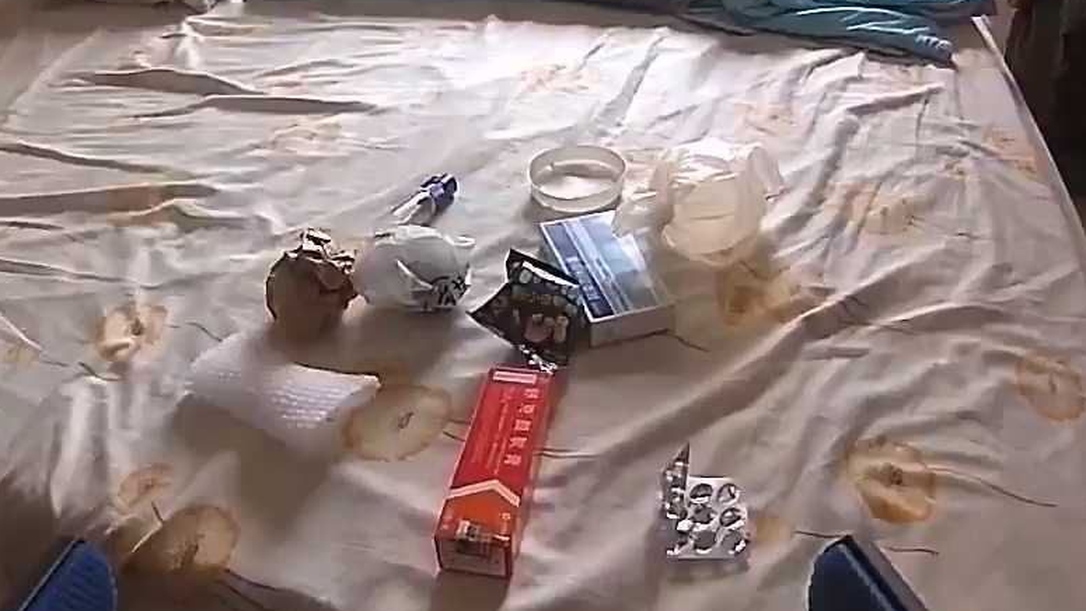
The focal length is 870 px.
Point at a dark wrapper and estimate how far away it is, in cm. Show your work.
Position in the image: (537, 304)
Endpoints: (502, 285), (589, 344)
Apparent size = sqrt((589 - 502)^2 + (344 - 285)^2) = 105 px
True size ≈ 7.3 cm
Depth = focal length * true size / apparent size = 870 * 7.3 / 105 = 60.5 cm
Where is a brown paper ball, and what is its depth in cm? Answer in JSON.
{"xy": [313, 280], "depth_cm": 62.1}
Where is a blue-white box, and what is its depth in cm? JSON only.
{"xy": [614, 269], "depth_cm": 64.8}
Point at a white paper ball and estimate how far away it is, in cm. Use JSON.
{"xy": [414, 266], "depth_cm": 62.3}
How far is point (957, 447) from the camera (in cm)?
50.8
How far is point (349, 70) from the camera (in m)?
1.053
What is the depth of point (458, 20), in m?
1.170
